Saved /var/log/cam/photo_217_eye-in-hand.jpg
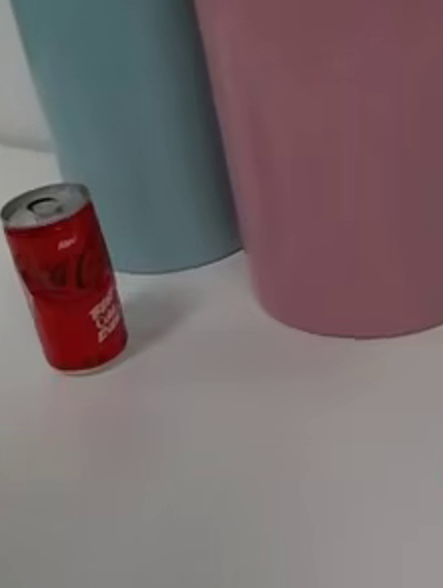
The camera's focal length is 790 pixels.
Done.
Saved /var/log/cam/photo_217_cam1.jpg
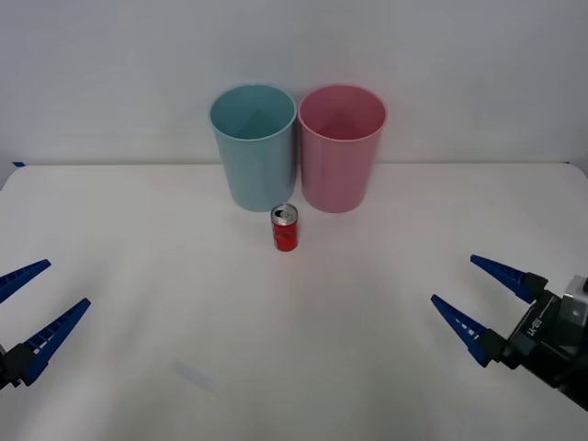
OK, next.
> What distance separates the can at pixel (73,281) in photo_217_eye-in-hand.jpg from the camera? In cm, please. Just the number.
43.2
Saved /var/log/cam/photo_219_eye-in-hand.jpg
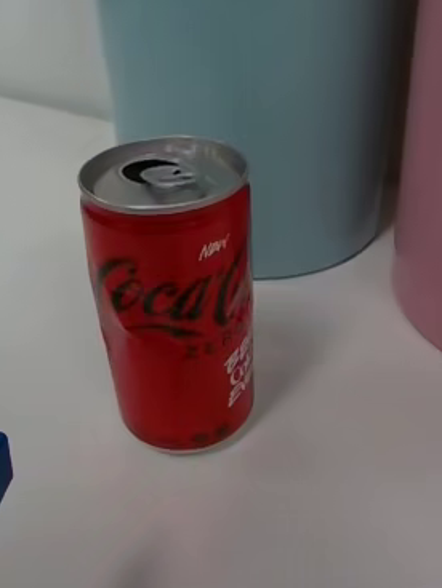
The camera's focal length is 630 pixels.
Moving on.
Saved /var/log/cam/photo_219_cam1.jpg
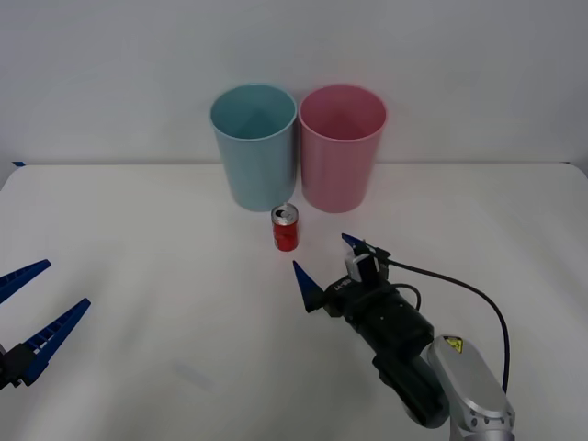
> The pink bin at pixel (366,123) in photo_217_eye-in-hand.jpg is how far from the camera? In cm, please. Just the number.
38.2
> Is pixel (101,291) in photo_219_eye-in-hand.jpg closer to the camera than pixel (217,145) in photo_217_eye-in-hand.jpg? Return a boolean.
True
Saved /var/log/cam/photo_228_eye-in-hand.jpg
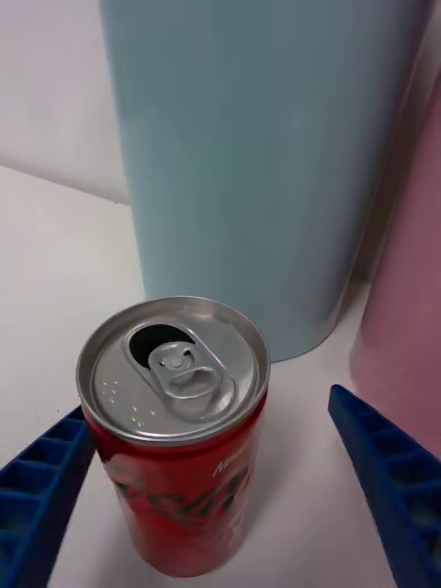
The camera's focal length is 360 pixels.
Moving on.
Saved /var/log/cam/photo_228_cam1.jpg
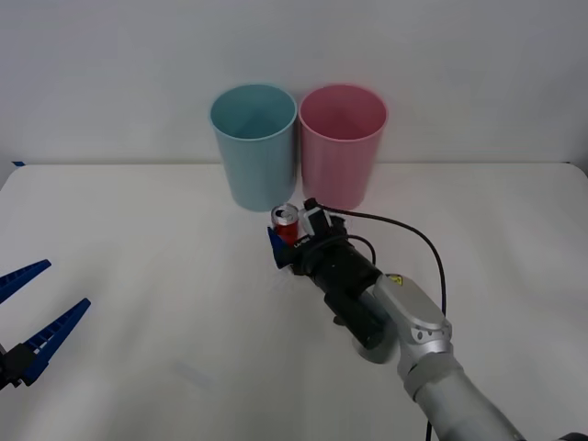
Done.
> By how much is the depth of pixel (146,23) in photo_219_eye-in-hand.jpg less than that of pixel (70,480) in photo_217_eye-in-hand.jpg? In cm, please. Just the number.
13.1
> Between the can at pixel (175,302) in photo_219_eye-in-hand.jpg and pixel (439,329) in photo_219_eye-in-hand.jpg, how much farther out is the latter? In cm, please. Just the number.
7.9
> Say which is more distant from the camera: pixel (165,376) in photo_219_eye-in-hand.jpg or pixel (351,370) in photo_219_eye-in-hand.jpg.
pixel (351,370) in photo_219_eye-in-hand.jpg
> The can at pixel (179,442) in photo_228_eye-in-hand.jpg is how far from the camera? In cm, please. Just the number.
8.1
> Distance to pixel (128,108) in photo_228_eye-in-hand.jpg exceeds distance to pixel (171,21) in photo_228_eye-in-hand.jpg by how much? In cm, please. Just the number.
3.9
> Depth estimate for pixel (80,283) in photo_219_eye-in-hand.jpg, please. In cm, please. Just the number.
32.5
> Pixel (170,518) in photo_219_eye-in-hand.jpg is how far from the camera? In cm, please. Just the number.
21.2
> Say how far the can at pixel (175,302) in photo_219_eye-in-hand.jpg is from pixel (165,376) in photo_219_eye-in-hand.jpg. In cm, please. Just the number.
3.0
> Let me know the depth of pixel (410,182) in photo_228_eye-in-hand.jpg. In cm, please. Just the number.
15.5
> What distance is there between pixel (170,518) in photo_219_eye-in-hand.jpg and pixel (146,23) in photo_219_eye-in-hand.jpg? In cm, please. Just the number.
19.7
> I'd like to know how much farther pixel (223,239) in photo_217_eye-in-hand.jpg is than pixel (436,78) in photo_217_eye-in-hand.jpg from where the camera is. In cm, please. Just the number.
17.7
